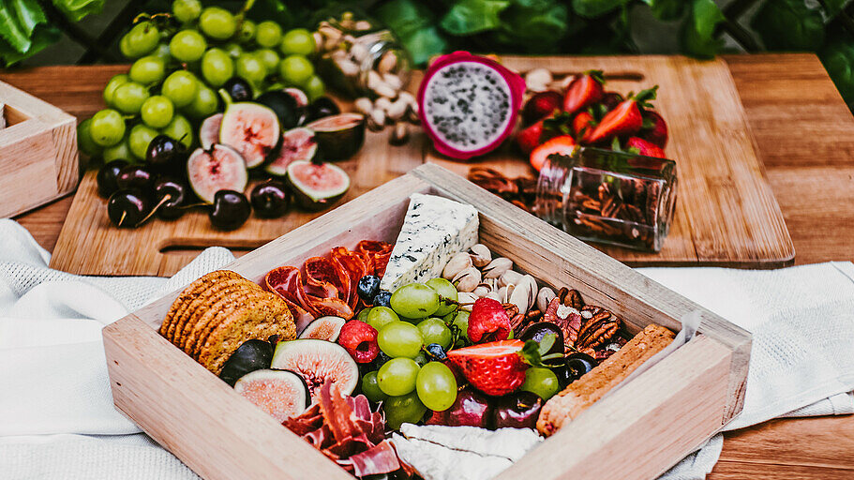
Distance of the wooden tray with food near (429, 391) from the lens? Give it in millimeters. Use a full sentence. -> The range from the camera to the wooden tray with food near (429, 391) is 786 mm.
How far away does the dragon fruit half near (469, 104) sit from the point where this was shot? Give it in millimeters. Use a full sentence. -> The estimated depth of the dragon fruit half near (469, 104) from the camera is 1107 mm.
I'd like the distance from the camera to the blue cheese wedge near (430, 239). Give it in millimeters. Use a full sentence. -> The depth of the blue cheese wedge near (430, 239) is 877 mm.
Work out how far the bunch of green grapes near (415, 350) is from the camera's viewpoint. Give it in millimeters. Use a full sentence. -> The distance from the camera to the bunch of green grapes near (415, 350) is 812 mm.
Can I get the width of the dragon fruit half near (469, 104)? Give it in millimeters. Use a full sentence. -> From the image, the width of the dragon fruit half near (469, 104) is estimated at 81 mm.
